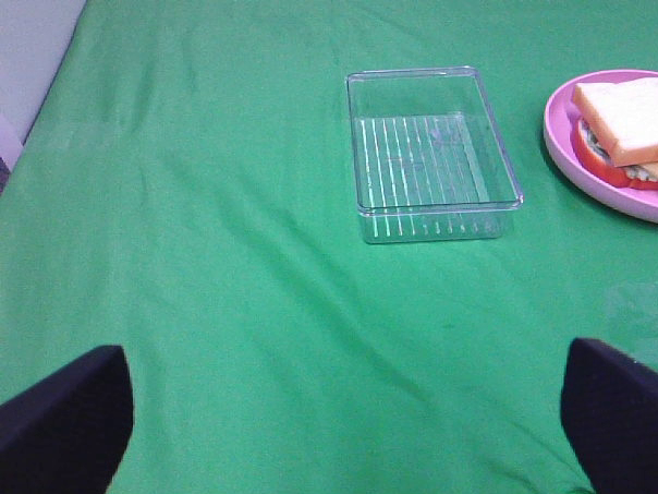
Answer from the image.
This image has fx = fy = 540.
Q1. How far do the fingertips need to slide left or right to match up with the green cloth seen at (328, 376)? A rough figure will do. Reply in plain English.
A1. Roughly 0.01 m left.

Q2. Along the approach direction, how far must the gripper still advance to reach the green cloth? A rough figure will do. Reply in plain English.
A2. 0.22 m along the approach axis.

